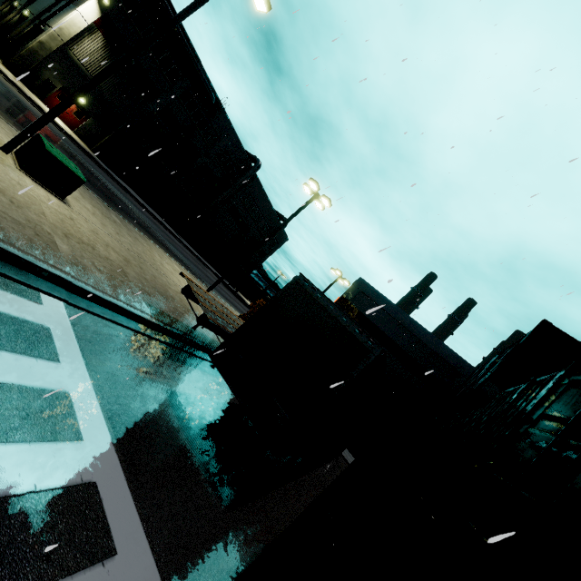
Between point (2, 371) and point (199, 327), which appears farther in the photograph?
point (199, 327)

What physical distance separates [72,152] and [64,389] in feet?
76.3

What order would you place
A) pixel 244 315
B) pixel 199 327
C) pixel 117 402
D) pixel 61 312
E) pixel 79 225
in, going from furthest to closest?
1. pixel 244 315
2. pixel 199 327
3. pixel 79 225
4. pixel 61 312
5. pixel 117 402

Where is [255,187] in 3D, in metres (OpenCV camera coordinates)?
(-5.58, -16.45, 46.38)

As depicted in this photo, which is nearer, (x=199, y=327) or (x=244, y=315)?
(x=199, y=327)

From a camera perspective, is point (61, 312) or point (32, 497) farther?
point (61, 312)

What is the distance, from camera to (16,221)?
20.1 ft

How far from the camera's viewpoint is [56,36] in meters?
23.9

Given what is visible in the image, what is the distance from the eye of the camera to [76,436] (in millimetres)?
3795

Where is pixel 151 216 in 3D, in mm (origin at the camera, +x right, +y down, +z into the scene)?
(-15620, -8293, 32562)

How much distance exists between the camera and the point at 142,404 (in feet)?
18.1

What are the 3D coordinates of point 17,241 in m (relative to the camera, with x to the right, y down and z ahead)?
(-5.25, -0.95, 5.59)

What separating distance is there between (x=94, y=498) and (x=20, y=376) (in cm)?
184

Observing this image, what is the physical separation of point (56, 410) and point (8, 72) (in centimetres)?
3260

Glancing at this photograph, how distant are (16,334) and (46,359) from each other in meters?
0.54

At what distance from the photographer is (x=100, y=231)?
10688 millimetres

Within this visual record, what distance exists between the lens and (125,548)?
324cm

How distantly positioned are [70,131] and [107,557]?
35.5 m

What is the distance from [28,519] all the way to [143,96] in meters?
37.6

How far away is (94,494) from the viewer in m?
3.41

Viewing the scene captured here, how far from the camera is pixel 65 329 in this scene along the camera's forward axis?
5262mm

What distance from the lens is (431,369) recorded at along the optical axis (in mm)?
22578

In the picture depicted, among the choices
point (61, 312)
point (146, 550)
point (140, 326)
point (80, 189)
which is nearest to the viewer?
point (146, 550)
